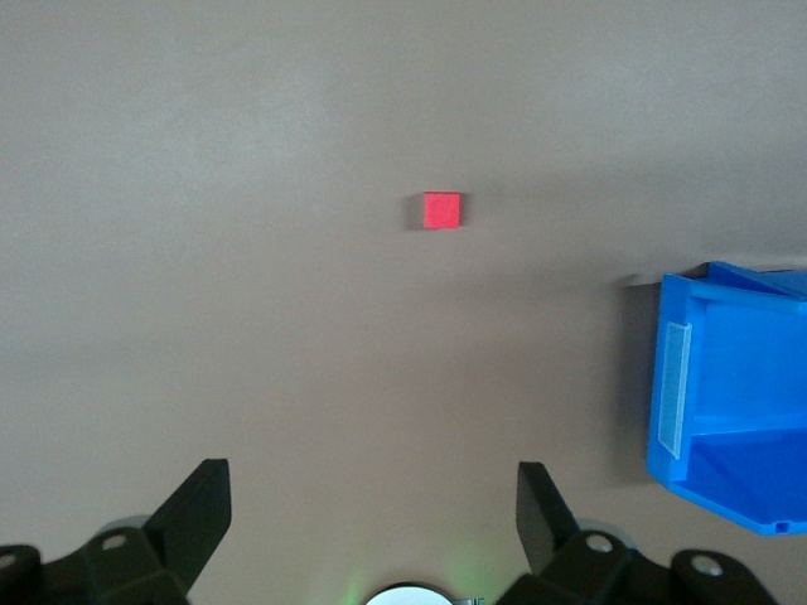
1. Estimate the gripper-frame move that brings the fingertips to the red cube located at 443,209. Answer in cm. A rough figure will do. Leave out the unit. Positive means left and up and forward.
(-5, 13, 34)
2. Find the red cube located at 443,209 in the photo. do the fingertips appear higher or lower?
lower
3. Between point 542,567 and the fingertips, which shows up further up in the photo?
the fingertips
